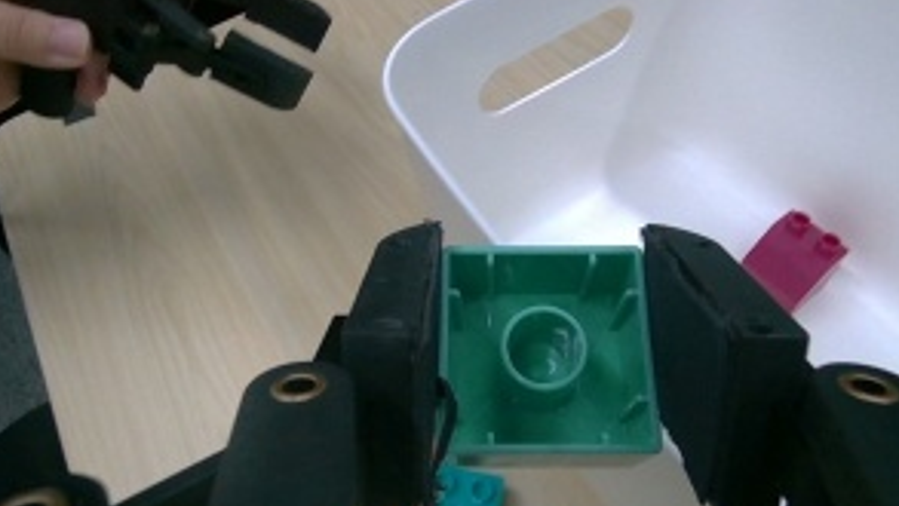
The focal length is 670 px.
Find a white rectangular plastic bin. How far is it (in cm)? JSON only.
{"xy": [817, 87], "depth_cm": 28.8}
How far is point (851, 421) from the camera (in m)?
0.06
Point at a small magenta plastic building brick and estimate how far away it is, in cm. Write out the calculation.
Location: (793, 256)
Edge pixels: (769, 230), (821, 282)
Span in the image = √((821 − 769)² + (282 − 230)²) = 74 px
True span ≈ 3.2 cm
Depth = focal length × true span / span in the image = 670 × 3.2 / 74 = 29.0 cm
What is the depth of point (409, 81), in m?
0.24
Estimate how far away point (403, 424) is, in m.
0.07
